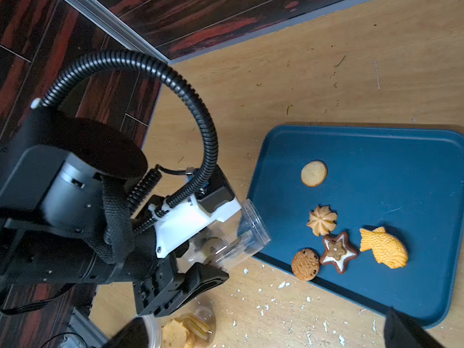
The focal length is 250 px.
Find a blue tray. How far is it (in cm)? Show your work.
Location: (405, 181)
Endpoints: (248, 195), (463, 233)
Apparent span = √((463 − 248)² + (233 − 195)²) = 218 px
Real span ≈ 30.6 cm
Depth = focal length × real span ÷ apparent span = 250 × 30.6 ÷ 218 = 35.1 cm
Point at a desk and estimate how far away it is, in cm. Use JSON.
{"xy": [405, 61], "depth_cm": 36.8}
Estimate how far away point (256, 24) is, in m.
0.584
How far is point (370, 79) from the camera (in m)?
0.391
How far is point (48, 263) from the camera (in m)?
0.185
